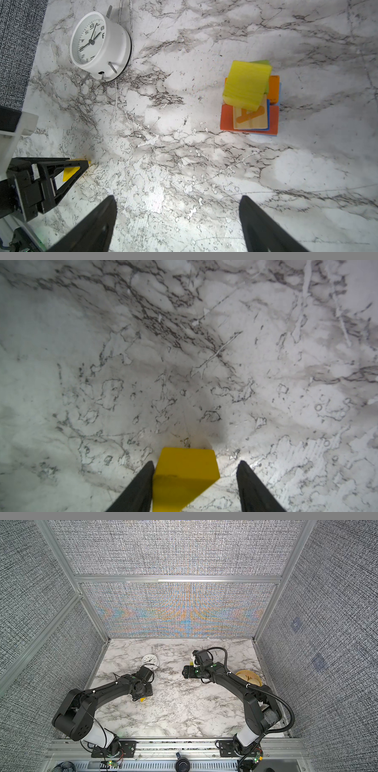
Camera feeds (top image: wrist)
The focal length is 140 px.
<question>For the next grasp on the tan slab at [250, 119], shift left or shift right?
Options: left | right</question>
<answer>right</answer>
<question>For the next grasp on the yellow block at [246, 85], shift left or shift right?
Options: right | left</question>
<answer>right</answer>
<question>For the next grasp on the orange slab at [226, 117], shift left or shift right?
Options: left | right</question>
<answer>right</answer>
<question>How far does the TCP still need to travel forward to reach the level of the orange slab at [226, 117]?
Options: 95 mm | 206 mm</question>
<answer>95 mm</answer>
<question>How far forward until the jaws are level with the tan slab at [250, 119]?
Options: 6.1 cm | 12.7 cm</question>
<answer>6.1 cm</answer>
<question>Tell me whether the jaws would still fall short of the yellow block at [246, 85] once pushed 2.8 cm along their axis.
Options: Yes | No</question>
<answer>Yes</answer>
